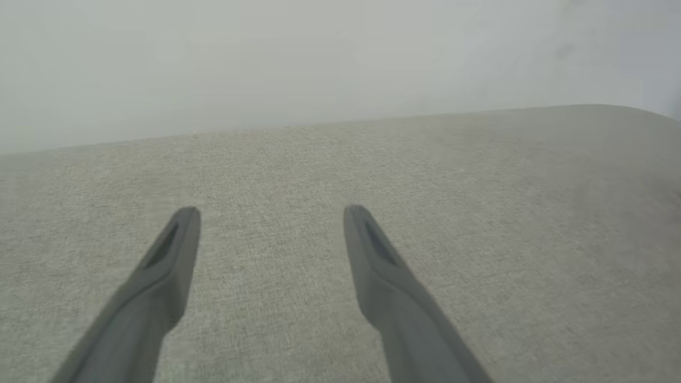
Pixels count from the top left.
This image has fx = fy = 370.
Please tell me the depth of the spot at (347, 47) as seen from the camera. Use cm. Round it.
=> 55
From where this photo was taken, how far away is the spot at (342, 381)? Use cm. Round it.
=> 15
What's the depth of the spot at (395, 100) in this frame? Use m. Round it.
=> 0.63
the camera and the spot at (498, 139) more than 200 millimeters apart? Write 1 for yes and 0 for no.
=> 1
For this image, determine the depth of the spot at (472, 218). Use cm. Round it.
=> 25
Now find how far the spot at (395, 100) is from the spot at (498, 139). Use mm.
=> 280
